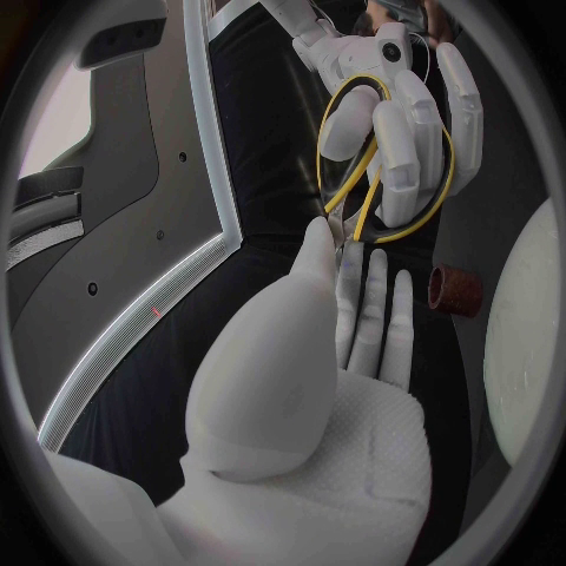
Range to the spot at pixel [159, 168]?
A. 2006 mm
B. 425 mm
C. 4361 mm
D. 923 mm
D. 923 mm
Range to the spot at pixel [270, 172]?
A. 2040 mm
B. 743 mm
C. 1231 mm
C. 1231 mm
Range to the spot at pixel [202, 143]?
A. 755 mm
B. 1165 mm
B. 1165 mm
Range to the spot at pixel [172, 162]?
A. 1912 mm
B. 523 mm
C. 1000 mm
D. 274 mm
C. 1000 mm
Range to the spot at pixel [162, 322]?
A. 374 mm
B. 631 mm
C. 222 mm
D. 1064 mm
D. 1064 mm
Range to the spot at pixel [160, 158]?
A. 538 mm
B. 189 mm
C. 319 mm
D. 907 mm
D. 907 mm
